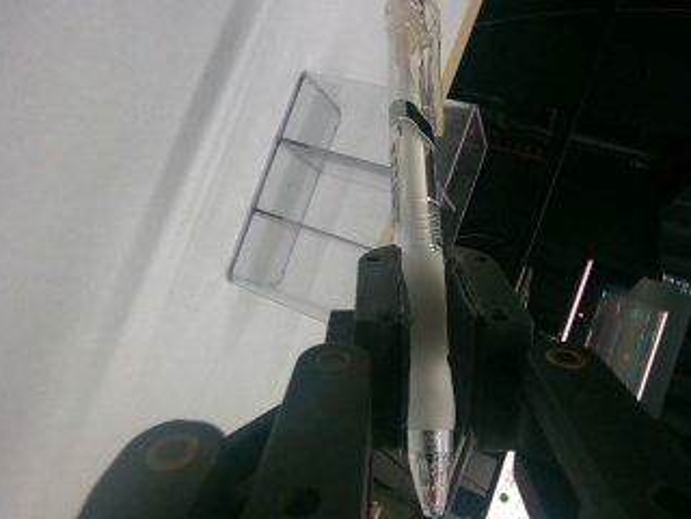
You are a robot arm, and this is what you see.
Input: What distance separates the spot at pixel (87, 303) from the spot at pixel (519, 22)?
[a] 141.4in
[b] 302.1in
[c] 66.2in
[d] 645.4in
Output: c
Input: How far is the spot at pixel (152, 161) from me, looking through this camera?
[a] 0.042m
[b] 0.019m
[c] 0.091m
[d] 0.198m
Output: d
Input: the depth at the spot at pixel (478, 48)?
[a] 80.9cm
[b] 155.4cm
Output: b
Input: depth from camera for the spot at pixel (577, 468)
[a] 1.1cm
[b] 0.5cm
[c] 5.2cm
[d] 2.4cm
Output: c
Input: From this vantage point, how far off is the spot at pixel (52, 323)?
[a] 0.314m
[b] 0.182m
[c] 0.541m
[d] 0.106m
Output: b
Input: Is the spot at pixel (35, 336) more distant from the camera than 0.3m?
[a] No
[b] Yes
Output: a
